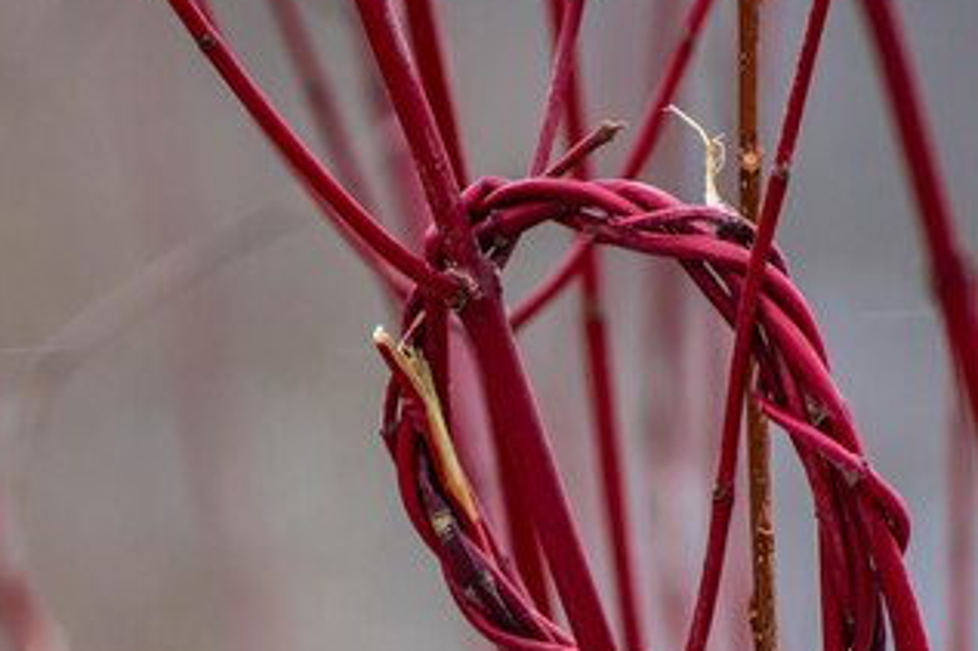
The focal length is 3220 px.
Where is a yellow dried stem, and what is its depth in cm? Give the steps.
Location: (433, 421)
Endpoints: (384, 328), (476, 519)
Size in pixels = sqrt((476 - 384)^2 + (519 - 328)^2) = 212 px
Real size ≈ 3.3 cm
Distance = focal length * real size / size in pixels = 3220 * 3.3 / 212 = 50.1 cm
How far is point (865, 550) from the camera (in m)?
0.495
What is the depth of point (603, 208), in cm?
50.3
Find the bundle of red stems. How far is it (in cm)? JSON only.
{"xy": [782, 393], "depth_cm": 50.1}
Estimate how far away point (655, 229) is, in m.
0.499
